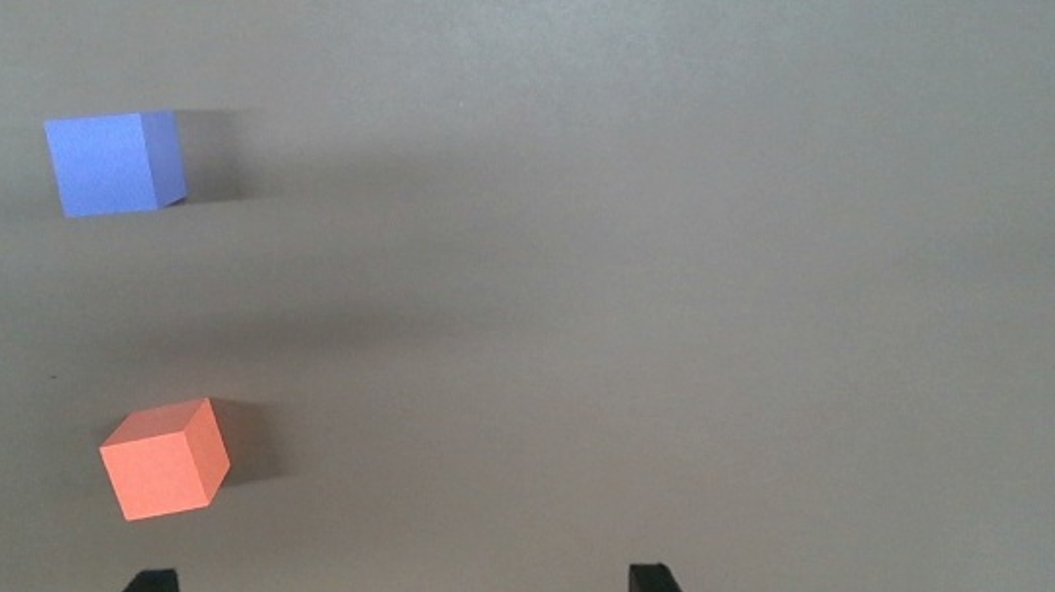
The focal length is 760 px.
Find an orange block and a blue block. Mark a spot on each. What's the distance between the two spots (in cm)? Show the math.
Orange block: pixel (165, 457), depth: about 52.6 cm
Blue block: pixel (118, 161), depth: about 46.5 cm
Difference in the image plane: about 19.5 cm
Depth difference = 52.6 - 46.5 = 6.1 cm
Total distance = sqrt(difference in the image plane^2 + depth difference^2) = sqrt(19.5^2 + 6.1^2) = 20.4 cm
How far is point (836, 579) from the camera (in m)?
0.641
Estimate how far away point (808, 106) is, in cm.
52.8
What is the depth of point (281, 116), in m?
0.521
